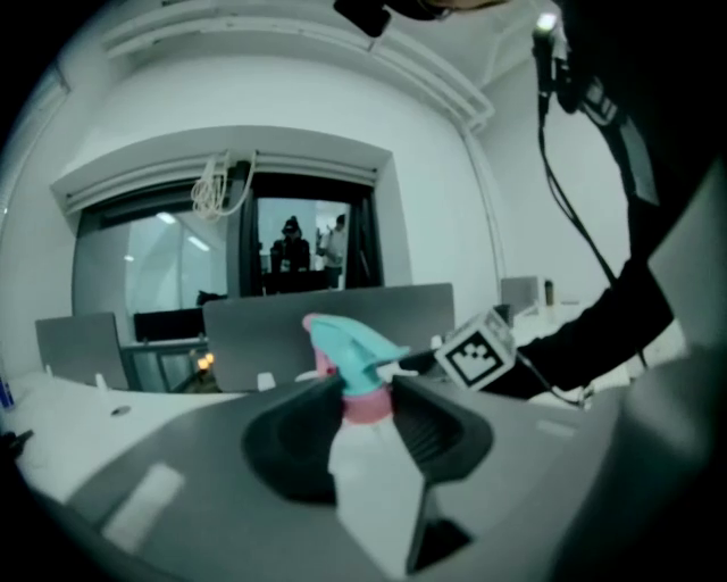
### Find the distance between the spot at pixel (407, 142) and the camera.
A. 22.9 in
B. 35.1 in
B. 35.1 in

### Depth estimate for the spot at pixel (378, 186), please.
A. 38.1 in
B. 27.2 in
A. 38.1 in

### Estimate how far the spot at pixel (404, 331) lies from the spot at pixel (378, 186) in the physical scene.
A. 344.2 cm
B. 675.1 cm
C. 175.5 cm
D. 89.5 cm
D. 89.5 cm

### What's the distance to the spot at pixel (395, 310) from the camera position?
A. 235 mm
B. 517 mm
B. 517 mm

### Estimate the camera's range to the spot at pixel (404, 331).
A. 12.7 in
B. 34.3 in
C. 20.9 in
C. 20.9 in

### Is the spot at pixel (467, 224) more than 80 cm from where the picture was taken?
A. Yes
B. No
A. Yes

